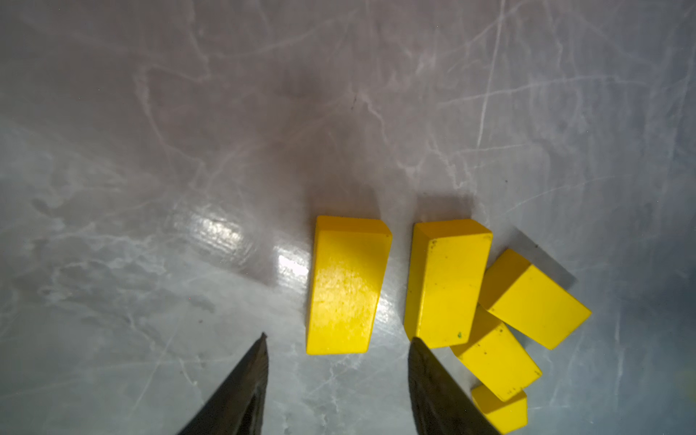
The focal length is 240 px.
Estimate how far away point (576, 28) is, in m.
0.093
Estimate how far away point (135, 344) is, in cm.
11.2
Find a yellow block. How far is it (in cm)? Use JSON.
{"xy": [351, 242], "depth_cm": 9.4}
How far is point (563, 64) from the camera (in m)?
0.097
